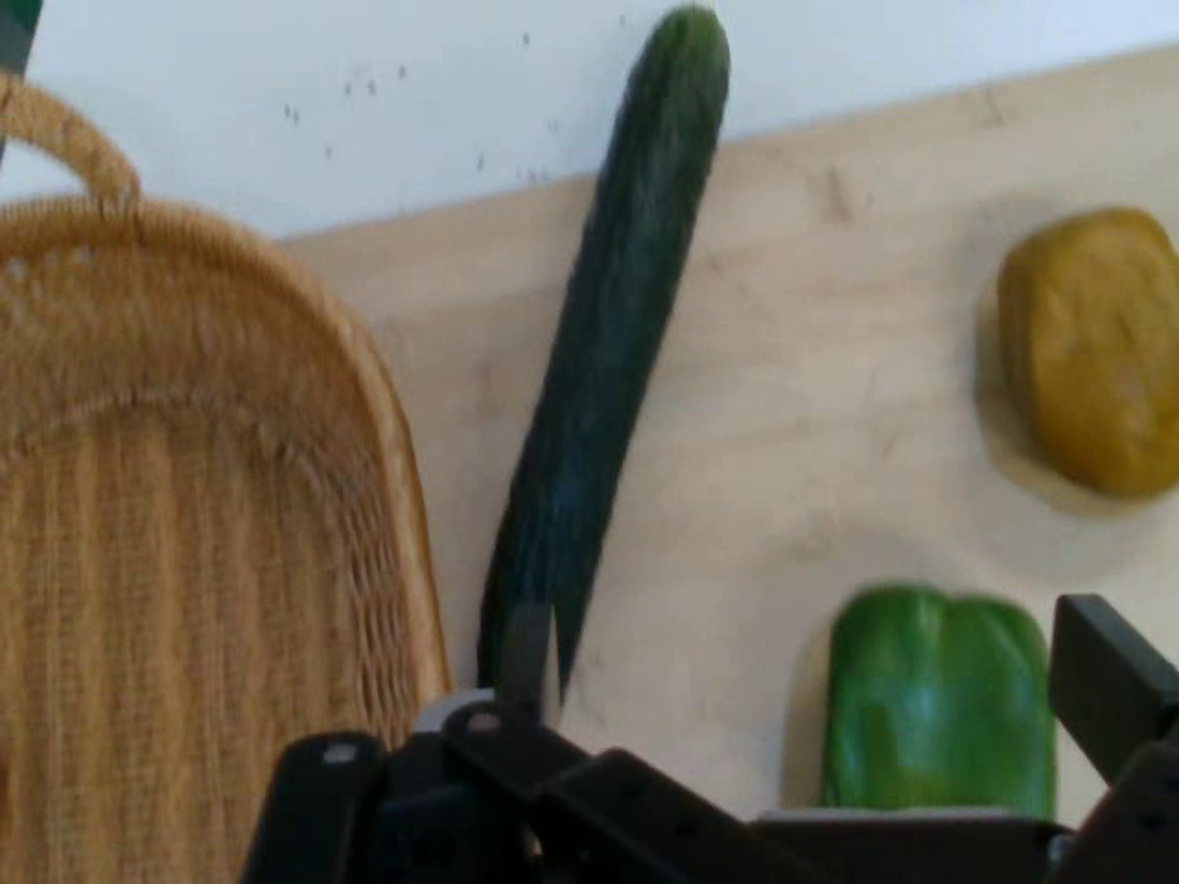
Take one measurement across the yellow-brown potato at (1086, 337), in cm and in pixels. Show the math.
True size ~ 8.9 cm
Edge pixels: (1086, 212), (1086, 487)
Apparent size = 487 - 212 = 275 px
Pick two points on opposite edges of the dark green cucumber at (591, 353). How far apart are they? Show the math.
True size ~ 3.6 cm
Edge pixels: (553, 343), (651, 370)
Apparent size = sqrt((651 - 553)**2 + (370 - 343)**2) = 102 px
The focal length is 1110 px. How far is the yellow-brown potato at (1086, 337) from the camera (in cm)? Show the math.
Depth = focal length * true size / apparent size = 1110 * 8.9 / 275 = 35.9 cm
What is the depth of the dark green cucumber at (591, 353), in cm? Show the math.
Depth = focal length * true size / apparent size = 1110 * 3.6 / 102 = 39.2 cm
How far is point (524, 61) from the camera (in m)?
0.497
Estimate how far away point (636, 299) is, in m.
0.395
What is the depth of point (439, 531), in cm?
41.5
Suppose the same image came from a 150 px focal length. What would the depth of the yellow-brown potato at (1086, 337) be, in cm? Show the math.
Depth = focal length * true size / apparent size = 150 * 8.9 / 275 = 4.9 cm
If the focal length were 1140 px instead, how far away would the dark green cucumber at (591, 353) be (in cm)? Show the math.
Depth = focal length * true size / apparent size = 1140 * 3.6 / 102 = 40.2 cm
